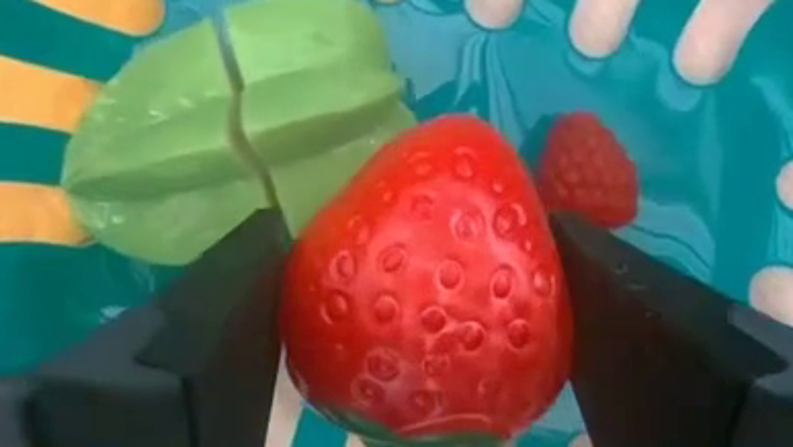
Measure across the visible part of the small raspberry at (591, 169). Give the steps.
Real span ~ 2.3 cm
Opposite edges: (542, 154), (640, 184)
Span in pixels = sqrt((640 - 542)**2 + (184 - 154)**2) = 102 px
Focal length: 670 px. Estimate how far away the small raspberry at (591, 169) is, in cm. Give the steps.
Distance = focal length * real span / span in pixels = 670 * 2.3 / 102 = 15.1 cm
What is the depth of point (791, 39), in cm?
15.4
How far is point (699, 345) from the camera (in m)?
0.065
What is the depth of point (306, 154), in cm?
12.6
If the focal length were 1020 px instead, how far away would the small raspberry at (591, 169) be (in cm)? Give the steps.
Distance = focal length * real span / span in pixels = 1020 * 2.3 / 102 = 23.0 cm
